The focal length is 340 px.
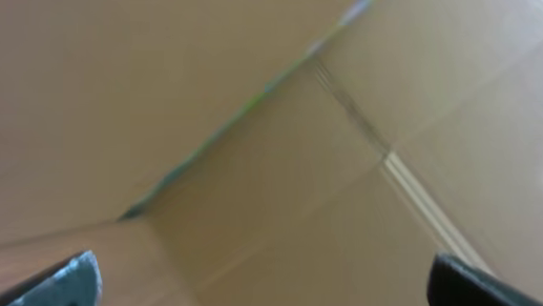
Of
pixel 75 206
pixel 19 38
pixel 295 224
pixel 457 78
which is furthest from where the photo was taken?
pixel 295 224

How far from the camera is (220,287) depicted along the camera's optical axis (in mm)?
607

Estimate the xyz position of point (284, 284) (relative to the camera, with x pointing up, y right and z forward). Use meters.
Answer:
(-0.219, 0.021, 0.574)

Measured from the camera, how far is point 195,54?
358mm

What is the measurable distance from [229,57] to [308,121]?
197mm

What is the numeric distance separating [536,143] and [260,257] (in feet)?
1.447

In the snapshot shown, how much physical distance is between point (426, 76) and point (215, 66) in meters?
0.316

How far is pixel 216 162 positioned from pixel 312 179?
0.168 metres

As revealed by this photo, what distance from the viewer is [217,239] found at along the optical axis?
60.3 cm

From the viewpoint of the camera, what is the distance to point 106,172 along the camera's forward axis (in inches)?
17.27

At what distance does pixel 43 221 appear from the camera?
1.445 ft

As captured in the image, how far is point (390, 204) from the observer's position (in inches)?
20.74

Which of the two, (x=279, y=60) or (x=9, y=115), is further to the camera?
(x=279, y=60)

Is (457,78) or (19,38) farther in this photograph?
(457,78)

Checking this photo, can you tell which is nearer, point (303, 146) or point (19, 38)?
point (19, 38)

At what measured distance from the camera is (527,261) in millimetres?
484

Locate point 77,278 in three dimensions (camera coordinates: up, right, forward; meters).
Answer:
(-0.031, -0.048, 0.084)

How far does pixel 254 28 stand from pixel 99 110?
0.190 metres

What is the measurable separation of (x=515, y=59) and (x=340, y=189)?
30.6 centimetres

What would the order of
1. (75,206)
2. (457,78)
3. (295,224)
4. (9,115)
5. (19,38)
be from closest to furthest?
1. (19,38)
2. (9,115)
3. (75,206)
4. (457,78)
5. (295,224)

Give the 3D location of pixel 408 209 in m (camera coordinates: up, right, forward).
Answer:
(-0.085, 0.206, 0.521)

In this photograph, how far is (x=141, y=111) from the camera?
1.241 ft

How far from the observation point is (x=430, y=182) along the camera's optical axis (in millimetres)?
512
